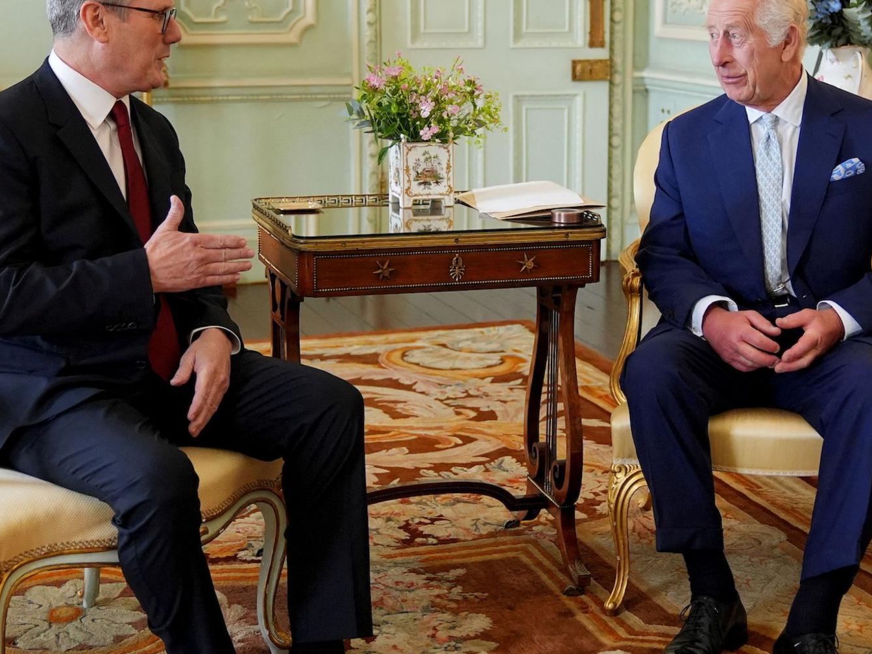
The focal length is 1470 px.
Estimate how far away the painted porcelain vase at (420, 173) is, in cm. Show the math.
Edge pixels: (420, 141), (420, 213)
Actual size ≈ 15.4 cm
Size in pixels = 213 - 141 = 72 px
Distance from the camera = focal length · actual size / size in pixels = 1470 · 15.4 / 72 = 314.4 cm
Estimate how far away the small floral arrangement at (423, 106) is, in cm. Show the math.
Edge pixels: (345, 104), (499, 98)
Actual size ≈ 32.9 cm
Size in pixels = √((499 - 345)² + (104 - 98)²) = 154 px
Distance from the camera = focal length · actual size / size in pixels = 1470 · 32.9 / 154 = 314.0 cm
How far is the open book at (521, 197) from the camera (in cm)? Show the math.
Edge pixels: (457, 196), (602, 207)
Actual size ≈ 31.3 cm
Size in pixels = √((602 - 457)² + (207 - 196)²) = 145 px
Distance from the camera = focal length · actual size / size in pixels = 1470 · 31.3 / 145 = 317.3 cm
